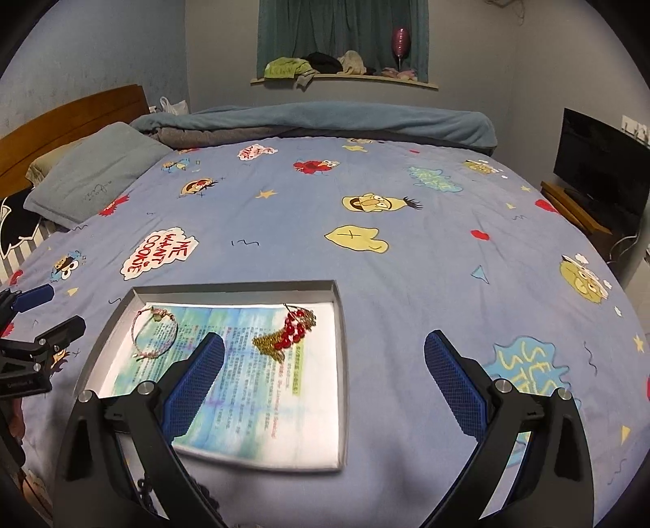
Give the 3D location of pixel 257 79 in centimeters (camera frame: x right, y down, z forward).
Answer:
(-56.2, -162.5, 167.6)

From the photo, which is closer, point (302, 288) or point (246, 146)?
point (302, 288)

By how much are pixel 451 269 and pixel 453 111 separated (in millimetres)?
985

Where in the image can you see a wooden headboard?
[82, 113]

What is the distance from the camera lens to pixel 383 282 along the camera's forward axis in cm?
31.1

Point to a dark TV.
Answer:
[601, 162]

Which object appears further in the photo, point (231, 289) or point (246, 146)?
point (246, 146)

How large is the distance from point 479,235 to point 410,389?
32.5 cm

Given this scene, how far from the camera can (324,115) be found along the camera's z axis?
3.097ft

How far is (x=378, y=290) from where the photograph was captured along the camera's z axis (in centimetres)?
30.2

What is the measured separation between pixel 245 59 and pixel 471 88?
78.82 inches

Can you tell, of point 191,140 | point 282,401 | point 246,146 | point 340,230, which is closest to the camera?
point 282,401

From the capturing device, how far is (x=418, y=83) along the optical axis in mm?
1602

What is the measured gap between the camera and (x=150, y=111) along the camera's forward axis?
1.250 meters

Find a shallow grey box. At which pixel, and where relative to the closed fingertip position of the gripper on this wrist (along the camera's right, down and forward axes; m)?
[344, 365], offset (0.017, 0.046, 0.066)

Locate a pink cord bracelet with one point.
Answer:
[175,331]

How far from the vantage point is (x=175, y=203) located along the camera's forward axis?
55.2cm

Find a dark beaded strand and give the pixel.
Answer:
[142, 482]

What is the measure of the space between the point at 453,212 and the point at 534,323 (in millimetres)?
286

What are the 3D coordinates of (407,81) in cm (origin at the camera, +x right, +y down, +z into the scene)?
(73.5, -159.7, 162.8)

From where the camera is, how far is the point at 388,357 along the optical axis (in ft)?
0.752

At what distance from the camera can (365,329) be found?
0.259m
